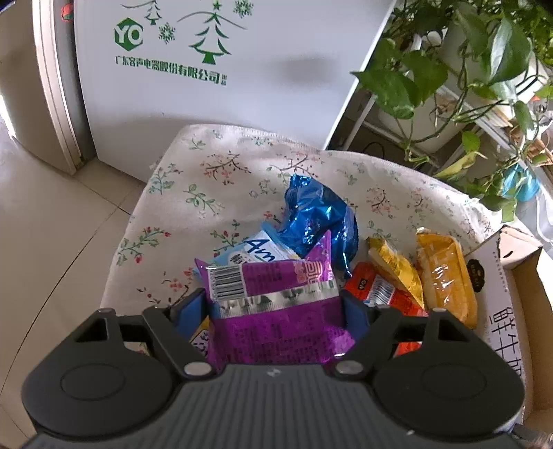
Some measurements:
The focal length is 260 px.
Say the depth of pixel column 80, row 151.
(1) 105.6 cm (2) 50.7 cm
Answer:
2
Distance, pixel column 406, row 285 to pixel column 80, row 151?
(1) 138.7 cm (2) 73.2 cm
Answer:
2
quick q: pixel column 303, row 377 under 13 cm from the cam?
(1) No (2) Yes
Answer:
2
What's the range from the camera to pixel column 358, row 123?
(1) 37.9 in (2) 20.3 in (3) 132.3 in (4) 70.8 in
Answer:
2
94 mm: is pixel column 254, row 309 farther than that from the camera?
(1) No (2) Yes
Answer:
2
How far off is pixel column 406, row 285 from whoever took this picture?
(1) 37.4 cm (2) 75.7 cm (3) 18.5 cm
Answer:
3
